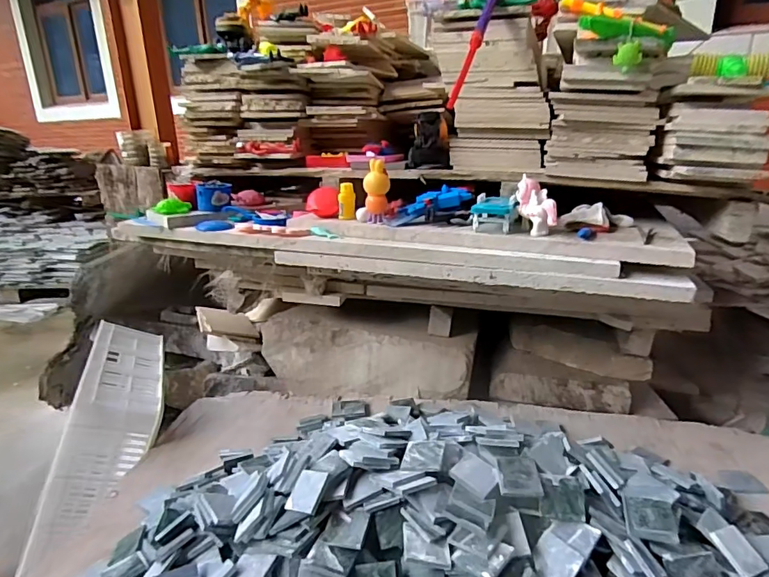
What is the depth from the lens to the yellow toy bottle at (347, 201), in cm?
84.3
